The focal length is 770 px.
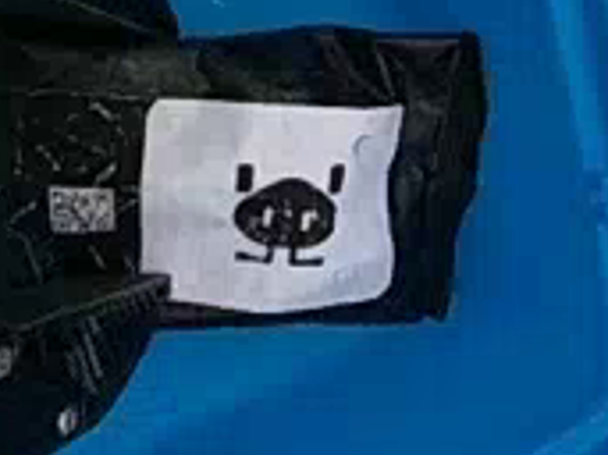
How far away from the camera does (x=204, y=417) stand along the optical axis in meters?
0.231

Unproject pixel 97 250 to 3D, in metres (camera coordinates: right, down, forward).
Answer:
(-0.042, 0.004, 0.167)

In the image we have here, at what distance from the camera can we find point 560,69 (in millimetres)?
160

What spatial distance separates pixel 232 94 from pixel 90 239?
0.137 ft

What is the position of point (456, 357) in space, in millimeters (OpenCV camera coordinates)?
(44, 37, 222)

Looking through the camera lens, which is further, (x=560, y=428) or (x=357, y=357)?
(x=357, y=357)

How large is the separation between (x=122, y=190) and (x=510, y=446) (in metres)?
0.111

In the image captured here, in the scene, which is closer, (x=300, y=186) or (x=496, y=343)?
(x=300, y=186)

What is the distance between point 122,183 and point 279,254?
0.037m

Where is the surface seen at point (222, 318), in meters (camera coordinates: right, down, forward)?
(-0.017, 0.020, 0.180)

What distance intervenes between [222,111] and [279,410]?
9.9cm

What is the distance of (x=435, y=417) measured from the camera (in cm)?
20.8

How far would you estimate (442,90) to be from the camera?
181 mm

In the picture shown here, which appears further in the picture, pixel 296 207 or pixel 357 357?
pixel 357 357

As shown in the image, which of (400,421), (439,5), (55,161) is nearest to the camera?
(55,161)

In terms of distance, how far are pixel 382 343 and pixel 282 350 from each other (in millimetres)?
30

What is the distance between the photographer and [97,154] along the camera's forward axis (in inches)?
6.44

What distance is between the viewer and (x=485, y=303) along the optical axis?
0.226 meters

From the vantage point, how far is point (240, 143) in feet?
0.555

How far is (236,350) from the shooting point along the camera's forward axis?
229 mm

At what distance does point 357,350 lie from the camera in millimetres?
238

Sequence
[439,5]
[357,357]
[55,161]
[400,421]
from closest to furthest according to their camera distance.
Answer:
[55,161]
[439,5]
[400,421]
[357,357]

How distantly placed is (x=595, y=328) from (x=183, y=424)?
0.118 meters
